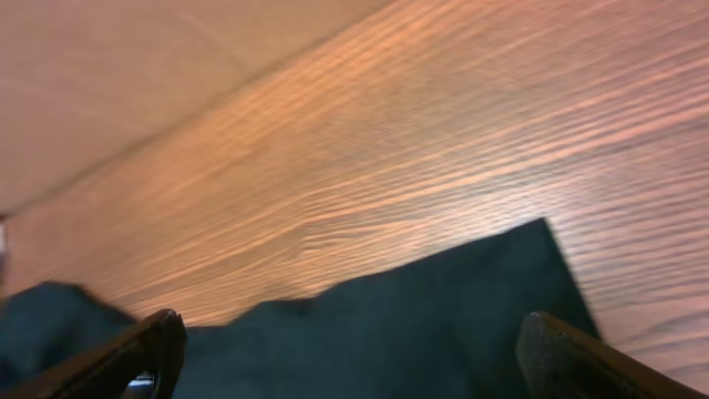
Tell me the horizontal and vertical moves to align the end effector with the black fabric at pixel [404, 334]. No need to be exact. Reply in plain English.
Answer:
The sideways and vertical offset from the gripper's axis to the black fabric is 1 inch right and 4 inches down.
How far must the end effector move forward until its tips are level with the black fabric? No need to be exact. Reply in plain English.
Answer:
The remaining forward travel before the fingers are even with the black fabric is 4 inches.
